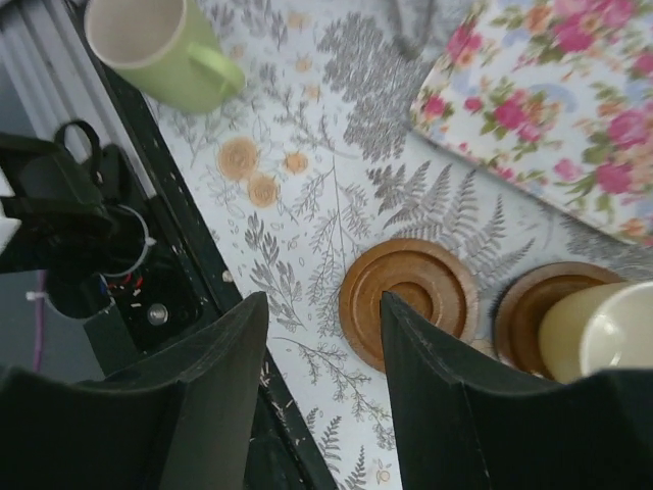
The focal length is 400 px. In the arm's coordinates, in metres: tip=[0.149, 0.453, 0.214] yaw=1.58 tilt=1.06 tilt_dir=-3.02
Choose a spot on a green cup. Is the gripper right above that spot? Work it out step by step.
Green cup: at (154, 41)
Going straight down, the gripper lands at: (368, 312)
Offset right in the picture ≈ -0.169 m
Offset up in the picture ≈ 0.221 m
Picture right, in the arm's axes = (cos(yaw), sin(yaw)) = (cos(1.58), sin(1.58)) = (-0.009, 1.000)
Picture up, in the arm's axes = (-sin(yaw), cos(yaw)) = (-1.000, -0.009)
Move = offset right × picture right + offset up × picture up = -0.169 × (-0.009, 1.000) + 0.221 × (-1.000, -0.009) = (-0.219, -0.171) m
Goal = tip + move = (0.149, 0.453) + (-0.219, -0.171) = (-0.070, 0.282) m
Distance to move = √((-0.219)² + (-0.171)²) = 0.278 m
Lined up (within 0.02 m)? 0.278 ≥ 0.02, so no
